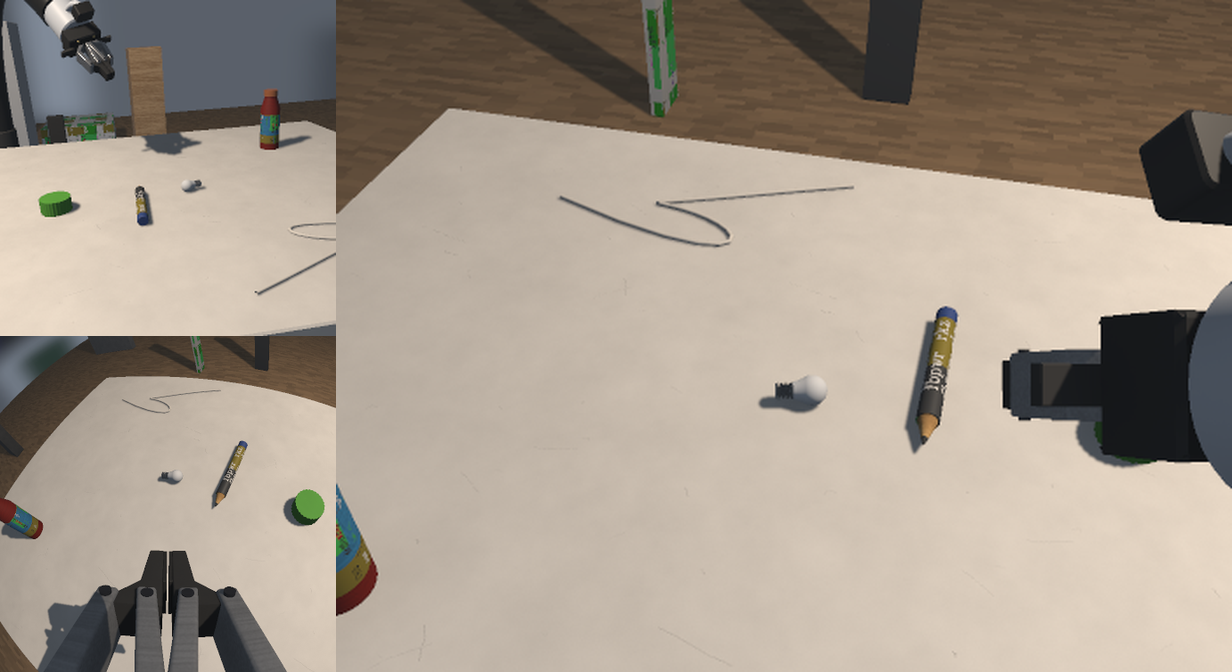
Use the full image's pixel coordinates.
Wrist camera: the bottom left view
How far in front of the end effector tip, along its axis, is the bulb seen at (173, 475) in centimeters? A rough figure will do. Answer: 25 cm forward.
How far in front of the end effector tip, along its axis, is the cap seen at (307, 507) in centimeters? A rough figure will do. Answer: 16 cm forward.
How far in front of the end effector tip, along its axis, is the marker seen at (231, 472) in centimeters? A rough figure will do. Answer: 24 cm forward.
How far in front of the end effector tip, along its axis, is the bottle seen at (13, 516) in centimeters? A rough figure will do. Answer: 20 cm forward.
